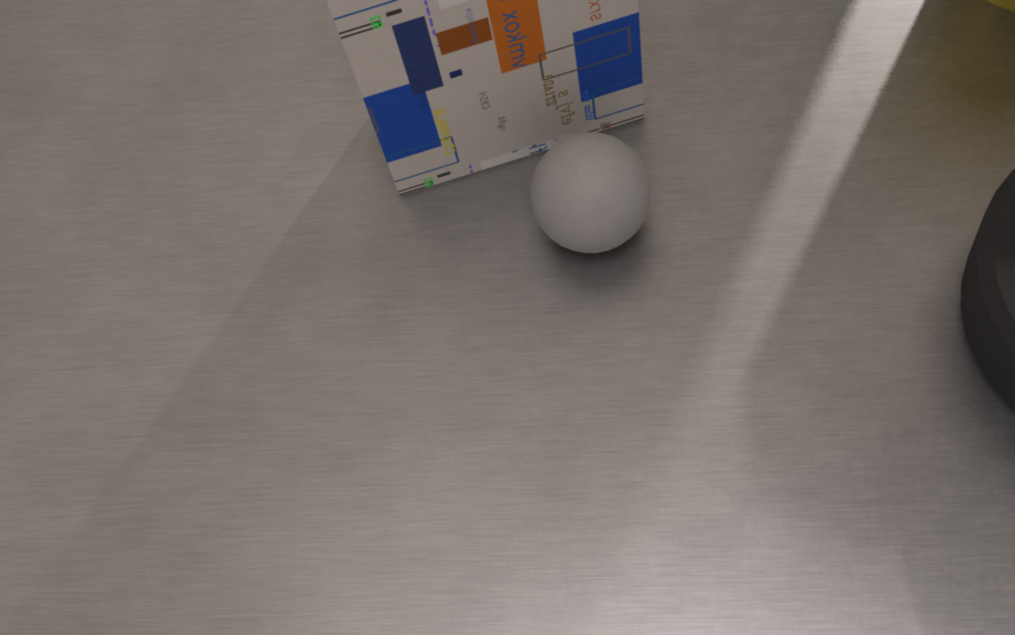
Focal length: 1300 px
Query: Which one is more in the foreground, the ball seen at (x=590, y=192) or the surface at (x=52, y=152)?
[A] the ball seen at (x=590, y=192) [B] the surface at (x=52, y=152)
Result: A
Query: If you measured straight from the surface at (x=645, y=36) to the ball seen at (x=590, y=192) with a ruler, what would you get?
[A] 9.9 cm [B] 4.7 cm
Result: A
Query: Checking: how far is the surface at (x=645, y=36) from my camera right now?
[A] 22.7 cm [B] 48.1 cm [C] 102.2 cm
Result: B
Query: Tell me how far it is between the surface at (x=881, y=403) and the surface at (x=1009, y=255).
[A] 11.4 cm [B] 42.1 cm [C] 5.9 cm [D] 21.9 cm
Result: C
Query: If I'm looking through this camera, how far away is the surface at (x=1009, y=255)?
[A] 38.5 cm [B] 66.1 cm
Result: A
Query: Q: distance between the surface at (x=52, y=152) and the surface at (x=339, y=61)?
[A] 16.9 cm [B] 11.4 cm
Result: B
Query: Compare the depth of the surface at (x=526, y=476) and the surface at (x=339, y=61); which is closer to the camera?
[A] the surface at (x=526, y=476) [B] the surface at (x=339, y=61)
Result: A
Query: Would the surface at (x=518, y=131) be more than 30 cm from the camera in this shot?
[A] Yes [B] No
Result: A
